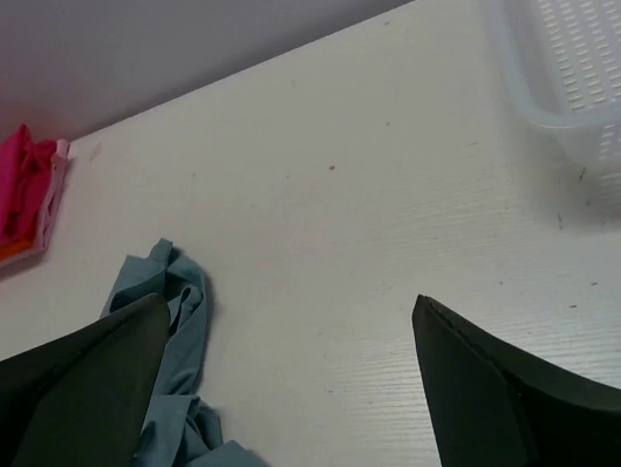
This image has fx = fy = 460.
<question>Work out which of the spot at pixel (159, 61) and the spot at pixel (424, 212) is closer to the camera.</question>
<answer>The spot at pixel (424, 212), it seems.</answer>
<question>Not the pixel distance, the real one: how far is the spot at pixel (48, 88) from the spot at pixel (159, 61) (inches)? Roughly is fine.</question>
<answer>~8 inches</answer>
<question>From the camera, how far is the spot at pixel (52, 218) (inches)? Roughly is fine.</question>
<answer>29 inches from the camera.</answer>
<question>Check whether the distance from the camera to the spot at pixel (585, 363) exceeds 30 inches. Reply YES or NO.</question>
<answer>NO</answer>
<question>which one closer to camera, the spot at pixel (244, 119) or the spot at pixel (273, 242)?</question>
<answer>The spot at pixel (273, 242) is closer to the camera.</answer>
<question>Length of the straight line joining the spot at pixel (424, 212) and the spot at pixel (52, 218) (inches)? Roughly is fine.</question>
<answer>That's roughly 24 inches.</answer>
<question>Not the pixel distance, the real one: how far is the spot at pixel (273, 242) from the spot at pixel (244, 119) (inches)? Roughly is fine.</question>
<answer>They're about 8 inches apart.</answer>
